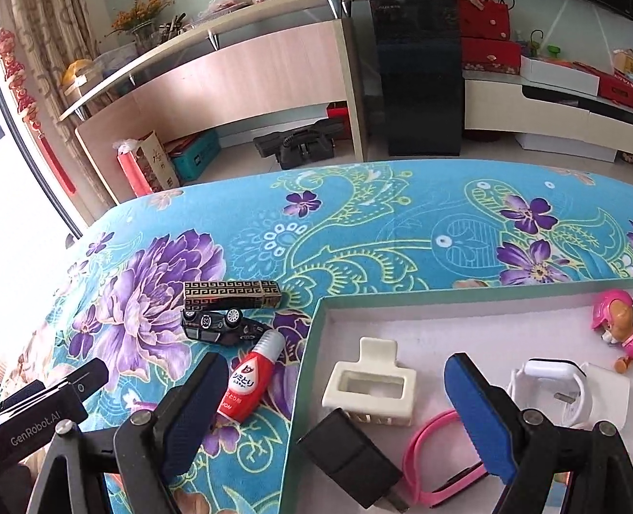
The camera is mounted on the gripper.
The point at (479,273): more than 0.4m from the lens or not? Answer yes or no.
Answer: no
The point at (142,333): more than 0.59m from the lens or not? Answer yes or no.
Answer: no
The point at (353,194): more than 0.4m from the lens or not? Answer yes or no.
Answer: no
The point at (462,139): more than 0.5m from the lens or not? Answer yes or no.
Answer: yes
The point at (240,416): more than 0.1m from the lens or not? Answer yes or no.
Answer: yes
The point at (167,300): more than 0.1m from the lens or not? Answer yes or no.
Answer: yes
